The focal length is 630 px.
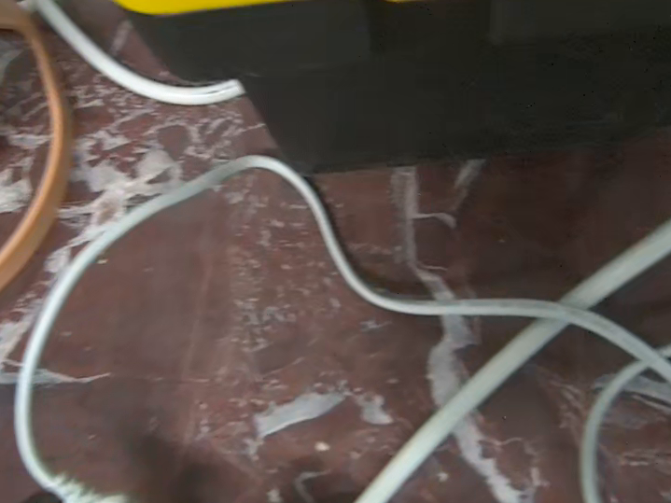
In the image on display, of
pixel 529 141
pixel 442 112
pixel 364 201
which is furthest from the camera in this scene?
pixel 364 201

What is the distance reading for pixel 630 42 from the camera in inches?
6.58

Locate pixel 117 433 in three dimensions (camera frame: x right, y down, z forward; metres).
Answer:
(-0.080, 0.061, 0.249)

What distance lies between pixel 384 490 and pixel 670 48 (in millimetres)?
156

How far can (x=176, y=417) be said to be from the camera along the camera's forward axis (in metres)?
0.247

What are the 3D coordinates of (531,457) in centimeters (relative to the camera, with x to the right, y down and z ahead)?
(6.8, 6.4, 22.2)

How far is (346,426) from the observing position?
23.6cm

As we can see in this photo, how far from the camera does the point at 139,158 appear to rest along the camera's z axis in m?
0.282

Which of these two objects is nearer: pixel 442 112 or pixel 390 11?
pixel 390 11

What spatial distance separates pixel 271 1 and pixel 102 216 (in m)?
0.170

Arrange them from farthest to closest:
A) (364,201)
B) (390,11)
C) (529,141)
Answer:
(364,201), (529,141), (390,11)

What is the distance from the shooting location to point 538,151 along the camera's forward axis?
0.820ft

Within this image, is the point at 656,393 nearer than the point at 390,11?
No

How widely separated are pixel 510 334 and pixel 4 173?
0.754ft

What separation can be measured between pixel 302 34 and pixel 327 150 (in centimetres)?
9.2

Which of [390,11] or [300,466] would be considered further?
[300,466]

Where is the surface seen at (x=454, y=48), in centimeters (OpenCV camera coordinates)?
(3.3, -5.3, 16.6)

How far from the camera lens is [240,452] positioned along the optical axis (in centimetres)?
24.0

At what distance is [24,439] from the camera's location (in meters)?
0.242

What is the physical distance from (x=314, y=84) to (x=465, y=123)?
6.0 cm

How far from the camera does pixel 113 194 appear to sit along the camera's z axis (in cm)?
27.9

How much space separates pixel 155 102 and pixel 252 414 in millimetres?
139

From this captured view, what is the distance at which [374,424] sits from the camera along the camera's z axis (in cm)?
23.4
